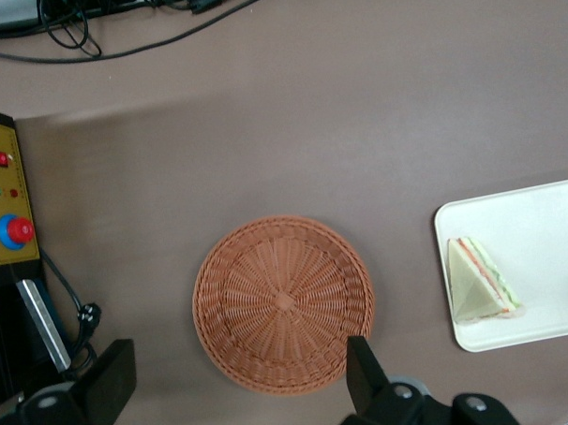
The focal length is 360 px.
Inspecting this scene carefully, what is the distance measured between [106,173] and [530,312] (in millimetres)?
791

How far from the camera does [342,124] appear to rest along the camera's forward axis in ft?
2.108

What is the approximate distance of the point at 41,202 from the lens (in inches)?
25.81

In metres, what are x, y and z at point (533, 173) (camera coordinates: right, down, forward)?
(0.441, -0.068, 0.632)

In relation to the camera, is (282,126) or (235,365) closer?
(235,365)

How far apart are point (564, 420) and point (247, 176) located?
0.702 metres

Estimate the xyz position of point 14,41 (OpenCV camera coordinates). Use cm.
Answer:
(-48.2, -30.6, 66.4)

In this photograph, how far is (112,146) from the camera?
65.4 cm

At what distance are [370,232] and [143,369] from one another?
47.2 centimetres

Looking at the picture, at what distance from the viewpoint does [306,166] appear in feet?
2.109

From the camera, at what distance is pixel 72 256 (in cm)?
65.2

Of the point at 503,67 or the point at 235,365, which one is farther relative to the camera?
the point at 503,67

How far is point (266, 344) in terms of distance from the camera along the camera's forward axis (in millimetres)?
624

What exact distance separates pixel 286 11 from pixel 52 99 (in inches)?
17.66

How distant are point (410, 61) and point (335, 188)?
10.31 inches

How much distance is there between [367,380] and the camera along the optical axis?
115mm

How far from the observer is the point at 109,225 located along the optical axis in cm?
65.2

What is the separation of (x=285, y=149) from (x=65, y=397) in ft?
1.870

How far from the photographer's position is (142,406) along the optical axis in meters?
0.643

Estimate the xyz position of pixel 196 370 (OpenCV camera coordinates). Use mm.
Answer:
(-156, 282, 642)
